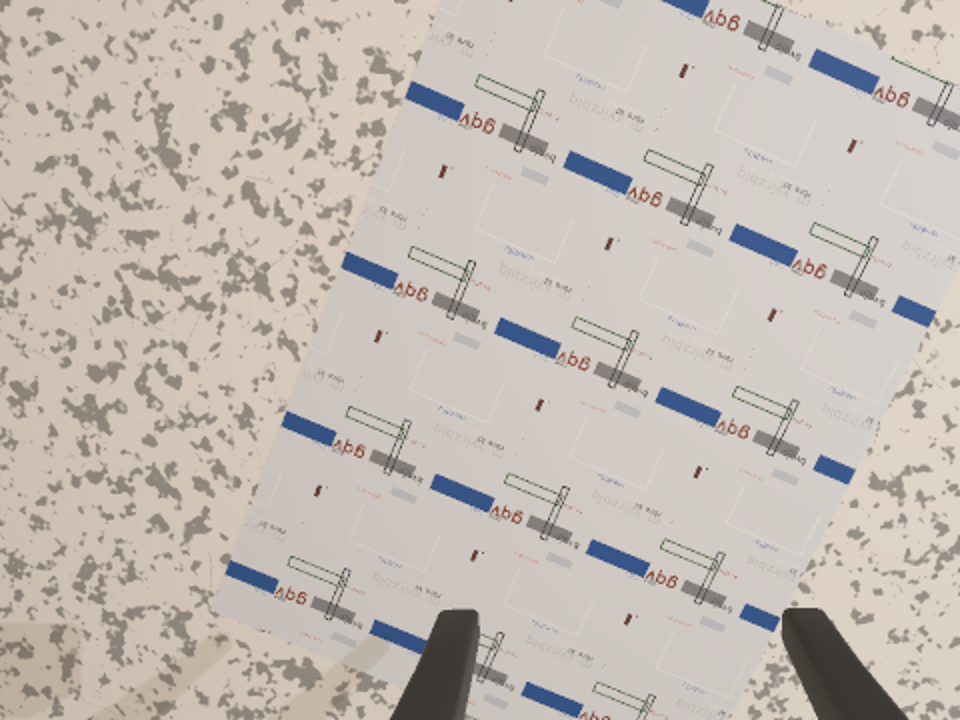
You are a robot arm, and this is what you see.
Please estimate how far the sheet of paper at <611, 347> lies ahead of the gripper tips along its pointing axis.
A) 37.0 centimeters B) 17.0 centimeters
B
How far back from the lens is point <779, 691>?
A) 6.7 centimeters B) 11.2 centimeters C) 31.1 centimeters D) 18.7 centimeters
C
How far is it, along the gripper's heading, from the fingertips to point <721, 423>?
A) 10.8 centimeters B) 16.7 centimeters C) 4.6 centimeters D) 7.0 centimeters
B
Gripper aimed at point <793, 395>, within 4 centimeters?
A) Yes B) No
B
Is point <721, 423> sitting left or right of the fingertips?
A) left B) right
B
